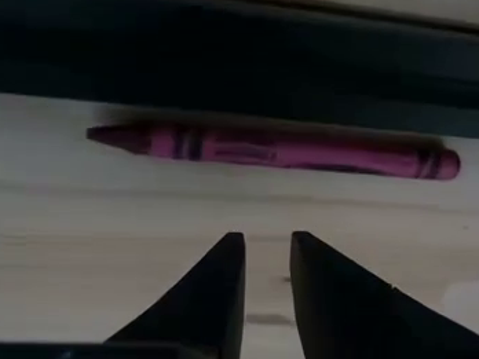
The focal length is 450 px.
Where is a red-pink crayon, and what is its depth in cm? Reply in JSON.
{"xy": [164, 140], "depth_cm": 10.6}
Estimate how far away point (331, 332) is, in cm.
7.5
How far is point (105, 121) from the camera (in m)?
0.11
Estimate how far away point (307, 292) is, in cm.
8.8
